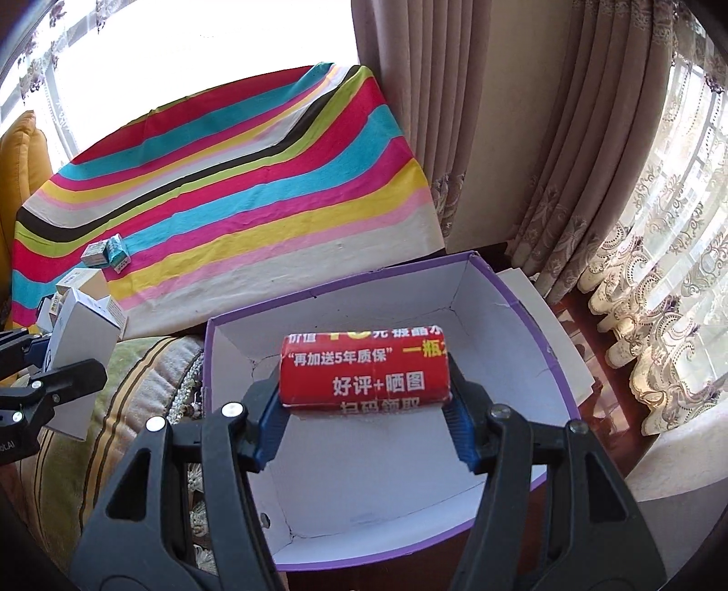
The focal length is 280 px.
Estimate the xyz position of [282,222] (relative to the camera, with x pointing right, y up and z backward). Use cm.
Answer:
(-11.0, 7.8, -34.1)

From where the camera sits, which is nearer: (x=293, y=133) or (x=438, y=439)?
(x=438, y=439)

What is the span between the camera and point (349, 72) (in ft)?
1.323

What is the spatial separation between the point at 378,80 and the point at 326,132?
0.136 m

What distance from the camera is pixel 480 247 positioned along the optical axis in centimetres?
103.3

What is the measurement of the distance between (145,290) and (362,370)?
1.116 ft

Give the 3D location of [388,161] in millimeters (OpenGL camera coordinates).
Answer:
(28, 167, -359)

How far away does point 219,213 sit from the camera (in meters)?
0.361

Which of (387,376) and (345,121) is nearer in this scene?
(387,376)

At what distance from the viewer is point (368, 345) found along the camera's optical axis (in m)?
0.090

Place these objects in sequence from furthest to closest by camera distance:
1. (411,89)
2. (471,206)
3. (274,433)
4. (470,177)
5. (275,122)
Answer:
1. (471,206)
2. (470,177)
3. (275,122)
4. (411,89)
5. (274,433)

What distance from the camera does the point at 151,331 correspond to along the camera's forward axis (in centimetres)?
23.9

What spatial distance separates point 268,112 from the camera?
558mm

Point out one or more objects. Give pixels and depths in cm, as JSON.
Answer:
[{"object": "purple-rimmed box", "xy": [501, 290], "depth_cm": 27.0}]

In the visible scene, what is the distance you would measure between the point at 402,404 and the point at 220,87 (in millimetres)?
779

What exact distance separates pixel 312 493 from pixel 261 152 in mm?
566

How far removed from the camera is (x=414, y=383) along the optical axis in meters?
0.083

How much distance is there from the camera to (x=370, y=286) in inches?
11.36
